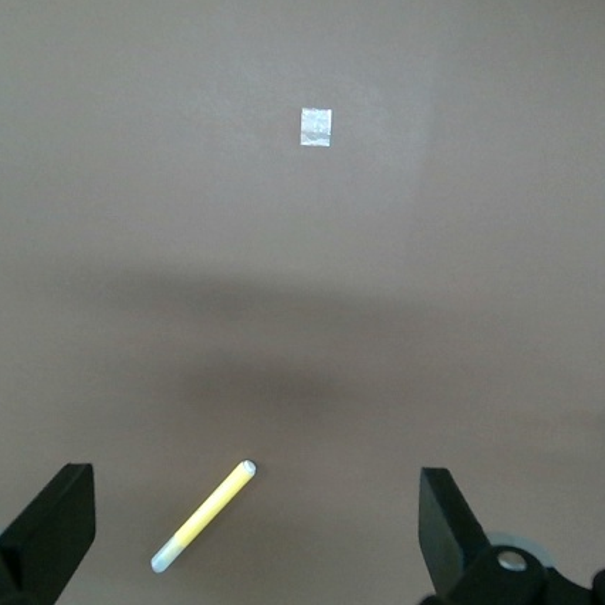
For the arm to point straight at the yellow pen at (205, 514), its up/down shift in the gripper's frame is 7.1in down.
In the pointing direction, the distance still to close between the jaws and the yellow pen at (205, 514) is 12.0in.
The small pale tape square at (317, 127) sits 13.3in from the gripper's fingertips.
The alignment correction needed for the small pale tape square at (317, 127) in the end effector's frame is 1.2in to the right and 6.0in up.
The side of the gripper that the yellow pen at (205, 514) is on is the left.
